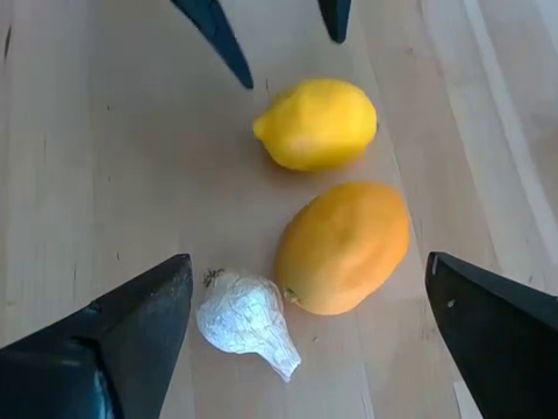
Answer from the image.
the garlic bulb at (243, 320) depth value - 6.8in
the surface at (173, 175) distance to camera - 8.9in
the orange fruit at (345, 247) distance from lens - 6.8in
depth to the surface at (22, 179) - 8.5in
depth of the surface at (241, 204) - 8.8in
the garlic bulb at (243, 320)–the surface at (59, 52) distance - 8.2in
